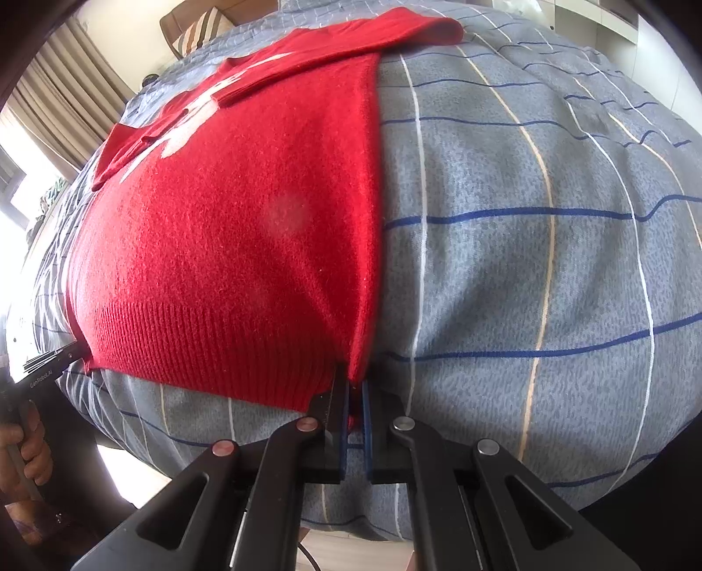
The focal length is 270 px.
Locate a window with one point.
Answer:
[18, 193]

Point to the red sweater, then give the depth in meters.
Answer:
(228, 246), 0.098 meters

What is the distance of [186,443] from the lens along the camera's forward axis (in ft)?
0.39

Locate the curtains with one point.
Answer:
(66, 97)

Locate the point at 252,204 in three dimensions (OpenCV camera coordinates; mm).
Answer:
(-42, -40, 100)

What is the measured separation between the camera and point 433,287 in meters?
0.08

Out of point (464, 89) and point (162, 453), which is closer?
point (464, 89)

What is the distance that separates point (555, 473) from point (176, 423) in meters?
0.18

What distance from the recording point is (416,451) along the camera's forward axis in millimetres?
63

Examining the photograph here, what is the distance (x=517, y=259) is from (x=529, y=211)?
0.058 ft

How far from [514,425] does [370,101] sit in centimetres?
14.4

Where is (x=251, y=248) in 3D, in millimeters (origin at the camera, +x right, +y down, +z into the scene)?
(-40, -21, 98)

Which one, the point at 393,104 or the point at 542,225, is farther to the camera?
the point at 393,104

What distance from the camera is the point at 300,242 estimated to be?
0.10 m

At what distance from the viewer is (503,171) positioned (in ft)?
0.25

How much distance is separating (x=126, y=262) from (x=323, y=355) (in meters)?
0.12

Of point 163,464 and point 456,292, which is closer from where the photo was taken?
point 456,292

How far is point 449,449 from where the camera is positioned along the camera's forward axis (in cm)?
6.8

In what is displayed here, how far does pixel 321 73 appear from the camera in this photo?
12.8cm

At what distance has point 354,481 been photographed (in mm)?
97
